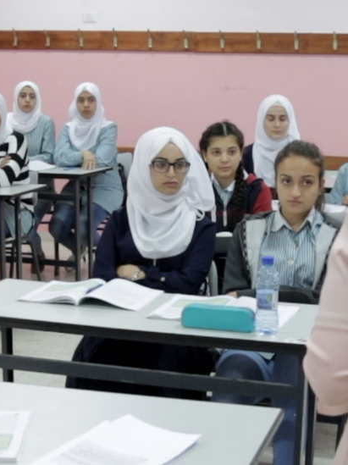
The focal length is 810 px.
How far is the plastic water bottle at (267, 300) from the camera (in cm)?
232.2
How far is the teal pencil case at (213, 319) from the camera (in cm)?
233.2
